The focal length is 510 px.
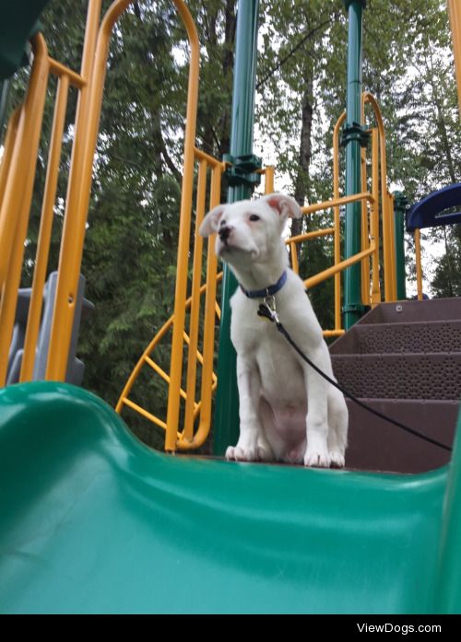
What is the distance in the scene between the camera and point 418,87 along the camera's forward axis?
17531mm

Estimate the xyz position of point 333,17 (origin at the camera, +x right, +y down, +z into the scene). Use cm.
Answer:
(240, -710, 1193)

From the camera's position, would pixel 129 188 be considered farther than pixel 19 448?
Yes

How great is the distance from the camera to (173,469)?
3.96 feet

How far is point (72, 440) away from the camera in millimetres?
1196

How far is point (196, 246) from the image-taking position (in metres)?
2.38

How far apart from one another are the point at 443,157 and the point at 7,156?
1937 centimetres

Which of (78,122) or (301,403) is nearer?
(78,122)

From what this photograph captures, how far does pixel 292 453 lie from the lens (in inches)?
83.4

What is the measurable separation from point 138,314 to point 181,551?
19.5ft

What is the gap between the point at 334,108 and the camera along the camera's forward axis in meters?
13.4

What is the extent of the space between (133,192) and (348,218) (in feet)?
16.5

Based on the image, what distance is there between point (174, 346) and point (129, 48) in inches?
313

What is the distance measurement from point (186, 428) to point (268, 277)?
778mm

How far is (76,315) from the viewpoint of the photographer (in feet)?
5.96

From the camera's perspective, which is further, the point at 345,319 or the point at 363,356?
the point at 345,319

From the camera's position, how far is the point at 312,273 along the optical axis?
10.7 m

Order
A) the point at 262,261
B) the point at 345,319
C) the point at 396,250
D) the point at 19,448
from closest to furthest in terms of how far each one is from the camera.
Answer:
the point at 19,448, the point at 262,261, the point at 345,319, the point at 396,250

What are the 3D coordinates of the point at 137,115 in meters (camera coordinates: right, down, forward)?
(-1.60, -3.55, 8.84)

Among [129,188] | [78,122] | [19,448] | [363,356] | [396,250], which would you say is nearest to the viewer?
[19,448]

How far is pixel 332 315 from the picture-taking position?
10.3m

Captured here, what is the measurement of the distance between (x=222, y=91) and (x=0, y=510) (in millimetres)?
9675

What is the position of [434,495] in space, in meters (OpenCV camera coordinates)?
(0.35, 0.30, 0.88)
